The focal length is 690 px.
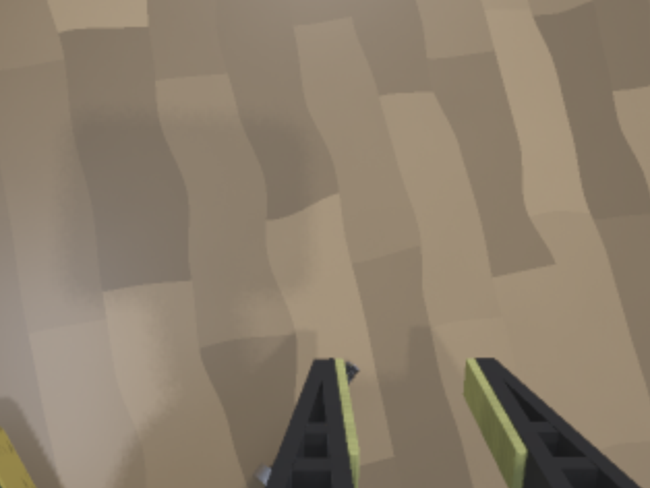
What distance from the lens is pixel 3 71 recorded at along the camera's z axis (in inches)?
6.05

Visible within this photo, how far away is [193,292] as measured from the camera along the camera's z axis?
158mm

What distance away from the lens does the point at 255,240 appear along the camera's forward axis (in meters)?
0.164

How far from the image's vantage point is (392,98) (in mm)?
181

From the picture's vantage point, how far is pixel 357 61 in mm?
180

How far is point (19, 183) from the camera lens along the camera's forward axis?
15.1 cm

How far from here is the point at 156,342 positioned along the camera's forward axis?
154 mm

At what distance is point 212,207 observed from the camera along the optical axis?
0.533ft

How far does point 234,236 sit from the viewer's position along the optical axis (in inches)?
6.42

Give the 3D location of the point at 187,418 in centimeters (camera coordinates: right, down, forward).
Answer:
(-3.1, 3.9, 15.3)
